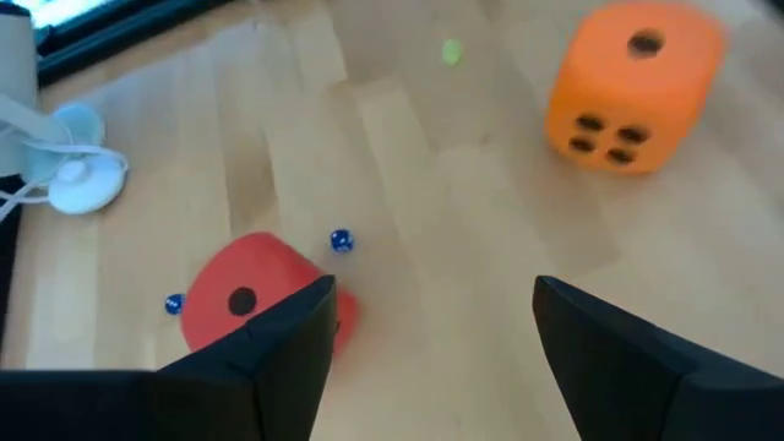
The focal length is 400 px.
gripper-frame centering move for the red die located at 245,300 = Left by 9.8 cm / down by 6.5 cm.
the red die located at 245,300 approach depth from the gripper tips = 10.6 cm.
